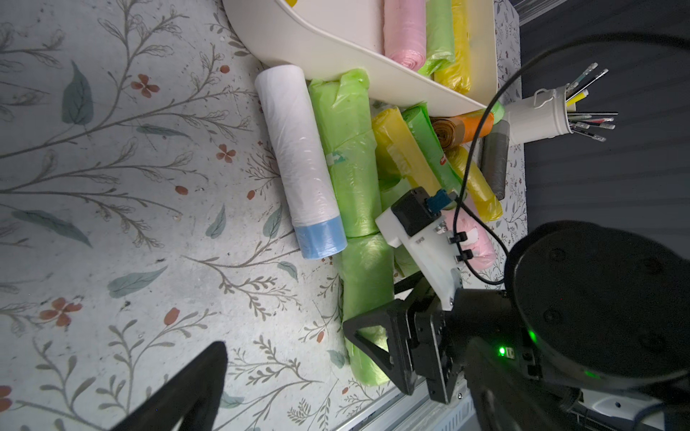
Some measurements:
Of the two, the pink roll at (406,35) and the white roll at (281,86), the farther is the pink roll.
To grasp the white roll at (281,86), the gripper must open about 38 millimeters.
